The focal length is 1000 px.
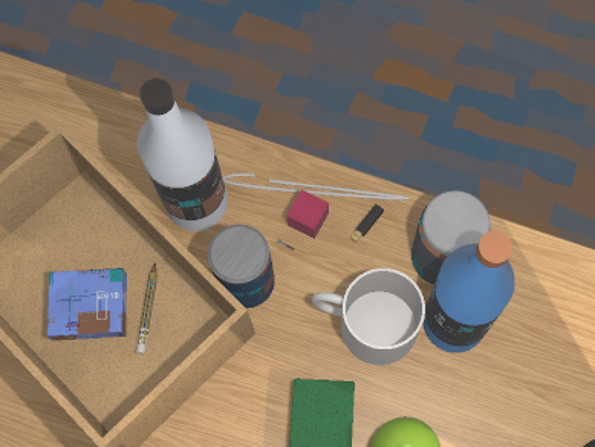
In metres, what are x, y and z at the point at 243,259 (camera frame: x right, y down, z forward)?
(-0.057, 0.038, 1.064)

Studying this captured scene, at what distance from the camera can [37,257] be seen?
1196 millimetres

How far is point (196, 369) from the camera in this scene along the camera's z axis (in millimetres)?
1070

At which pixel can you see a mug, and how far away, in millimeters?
[378, 314], 1161 millimeters

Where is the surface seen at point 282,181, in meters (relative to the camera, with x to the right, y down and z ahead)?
(-0.018, -0.051, 1.216)

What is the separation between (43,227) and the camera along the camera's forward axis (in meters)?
1.208

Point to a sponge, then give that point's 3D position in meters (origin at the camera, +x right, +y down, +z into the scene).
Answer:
[321,429], at (0.027, 0.227, 1.101)

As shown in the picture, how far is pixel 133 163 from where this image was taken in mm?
1234

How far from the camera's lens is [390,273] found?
1.088 m

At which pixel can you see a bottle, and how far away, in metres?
[470,293], 0.947 metres

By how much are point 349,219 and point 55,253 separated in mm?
350

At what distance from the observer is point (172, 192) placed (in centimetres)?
107.7

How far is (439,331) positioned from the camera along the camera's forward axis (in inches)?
42.71

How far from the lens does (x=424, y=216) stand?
1.063m

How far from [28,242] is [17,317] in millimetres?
91
